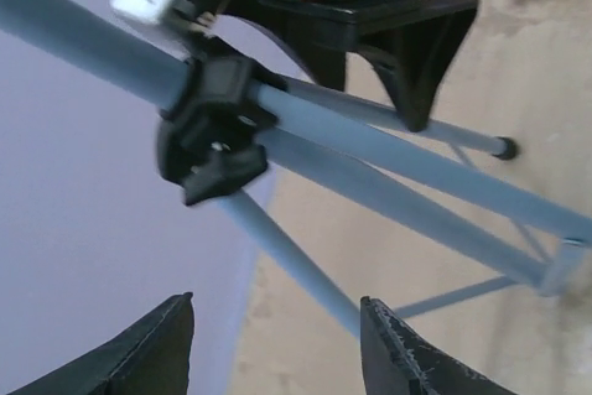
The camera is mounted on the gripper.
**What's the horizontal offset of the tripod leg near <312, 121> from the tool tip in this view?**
right 1.1 cm

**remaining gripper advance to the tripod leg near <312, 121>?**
7.2 cm

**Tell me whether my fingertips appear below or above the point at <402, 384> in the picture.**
above

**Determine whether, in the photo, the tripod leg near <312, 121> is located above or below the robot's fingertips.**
above

